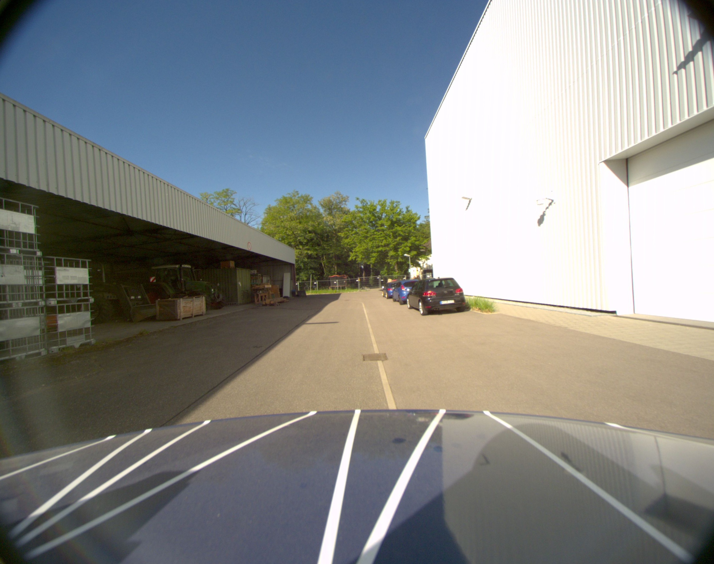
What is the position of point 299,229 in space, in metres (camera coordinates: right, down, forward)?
(-9.57, -8.88, 40.44)

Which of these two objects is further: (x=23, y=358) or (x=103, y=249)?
(x=103, y=249)

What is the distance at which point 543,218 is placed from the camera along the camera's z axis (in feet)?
30.6

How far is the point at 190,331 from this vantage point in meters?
9.36

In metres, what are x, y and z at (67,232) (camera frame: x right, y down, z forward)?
(-15.32, -2.75, 13.20)

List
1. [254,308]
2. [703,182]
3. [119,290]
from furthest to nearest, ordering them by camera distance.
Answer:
[254,308]
[119,290]
[703,182]

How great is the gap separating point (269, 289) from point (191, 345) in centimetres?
1571

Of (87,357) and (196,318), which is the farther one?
(196,318)

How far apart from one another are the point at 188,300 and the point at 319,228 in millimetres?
38176

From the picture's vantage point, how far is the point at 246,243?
54.3ft

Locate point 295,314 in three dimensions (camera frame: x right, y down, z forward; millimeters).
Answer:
(-3305, 1585, 13238)

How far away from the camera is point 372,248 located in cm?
3874

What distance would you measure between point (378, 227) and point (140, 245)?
31888 millimetres

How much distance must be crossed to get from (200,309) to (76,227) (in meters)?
7.53

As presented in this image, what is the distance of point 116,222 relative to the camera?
12.7 m

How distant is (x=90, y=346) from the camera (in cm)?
670

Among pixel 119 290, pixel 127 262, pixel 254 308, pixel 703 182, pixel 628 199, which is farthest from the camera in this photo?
pixel 127 262

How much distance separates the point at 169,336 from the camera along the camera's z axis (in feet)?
28.0

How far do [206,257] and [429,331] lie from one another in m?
26.4

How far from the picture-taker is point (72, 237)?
1398cm

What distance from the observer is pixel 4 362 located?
546 cm

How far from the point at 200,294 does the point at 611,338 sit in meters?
17.2

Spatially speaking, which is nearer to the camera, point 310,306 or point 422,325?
point 422,325
